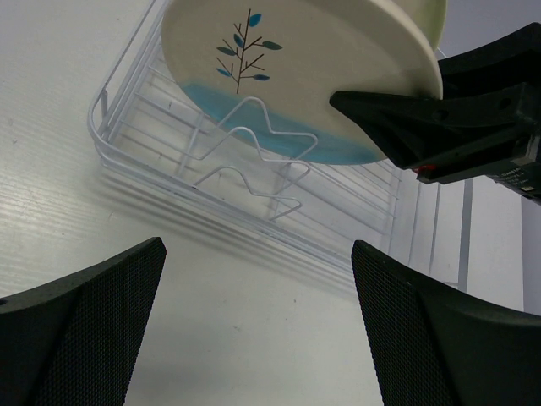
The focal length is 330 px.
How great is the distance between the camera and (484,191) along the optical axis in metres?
0.664

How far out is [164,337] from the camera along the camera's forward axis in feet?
0.964

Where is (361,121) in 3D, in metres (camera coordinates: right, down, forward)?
(0.065, -0.059, 0.232)

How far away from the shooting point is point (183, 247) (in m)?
0.315

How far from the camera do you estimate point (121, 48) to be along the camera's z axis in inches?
12.17

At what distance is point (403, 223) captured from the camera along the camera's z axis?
0.503 m

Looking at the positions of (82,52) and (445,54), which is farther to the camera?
(445,54)

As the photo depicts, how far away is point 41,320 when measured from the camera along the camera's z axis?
71mm

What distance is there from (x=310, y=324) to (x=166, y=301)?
17.2 centimetres

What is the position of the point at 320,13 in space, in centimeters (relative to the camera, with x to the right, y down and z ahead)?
(2.7, -10.1, 17.3)

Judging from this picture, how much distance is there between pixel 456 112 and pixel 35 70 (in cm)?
31.3

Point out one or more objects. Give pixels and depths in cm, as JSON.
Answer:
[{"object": "held plate", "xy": [296, 68], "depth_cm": 21.9}, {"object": "rack", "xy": [245, 169], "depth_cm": 36.4}]

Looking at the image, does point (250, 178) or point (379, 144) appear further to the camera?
point (250, 178)

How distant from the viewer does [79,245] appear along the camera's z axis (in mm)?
268

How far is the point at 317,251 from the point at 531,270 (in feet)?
2.028

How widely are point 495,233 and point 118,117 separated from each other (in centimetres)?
71.1

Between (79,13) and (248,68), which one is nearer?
(248,68)

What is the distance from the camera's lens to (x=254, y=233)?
35.9 cm
